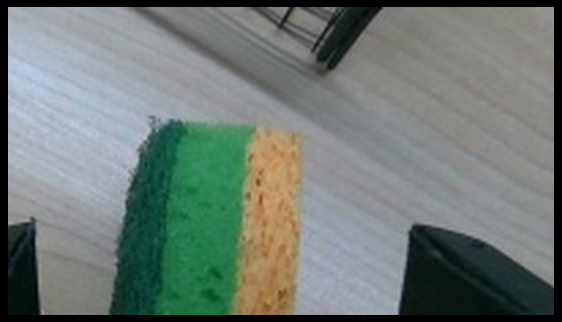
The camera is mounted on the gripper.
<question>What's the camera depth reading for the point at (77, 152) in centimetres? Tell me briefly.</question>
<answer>Estimated at 18.5 cm.</answer>
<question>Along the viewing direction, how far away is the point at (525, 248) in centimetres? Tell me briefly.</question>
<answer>Close to 20.7 cm.</answer>
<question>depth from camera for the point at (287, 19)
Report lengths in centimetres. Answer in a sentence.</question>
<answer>I'd say 20.9 cm.</answer>
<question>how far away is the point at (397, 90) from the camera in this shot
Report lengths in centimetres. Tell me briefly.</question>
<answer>Roughly 21.1 cm from the viewpoint.</answer>
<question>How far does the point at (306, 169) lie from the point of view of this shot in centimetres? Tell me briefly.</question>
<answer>About 19.8 cm from the camera.</answer>
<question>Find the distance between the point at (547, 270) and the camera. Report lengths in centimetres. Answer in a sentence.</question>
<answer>It's about 20.7 cm away.</answer>
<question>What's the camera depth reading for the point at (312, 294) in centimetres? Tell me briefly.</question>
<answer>Looks like 18.9 cm.</answer>
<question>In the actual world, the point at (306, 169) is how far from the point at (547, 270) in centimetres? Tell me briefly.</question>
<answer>Roughly 8.4 cm in a straight line.</answer>
